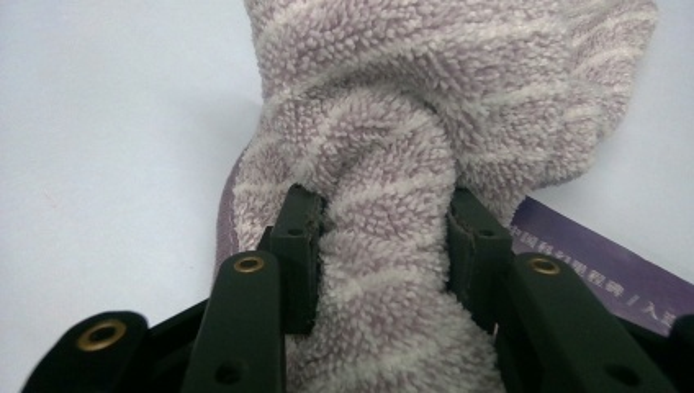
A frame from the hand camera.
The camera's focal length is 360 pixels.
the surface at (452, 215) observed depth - 8 centimetres
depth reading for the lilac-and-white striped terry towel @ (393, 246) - 8 centimetres
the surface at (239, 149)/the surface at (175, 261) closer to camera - the surface at (175, 261)
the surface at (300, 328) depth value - 8 centimetres
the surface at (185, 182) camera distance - 14 centimetres
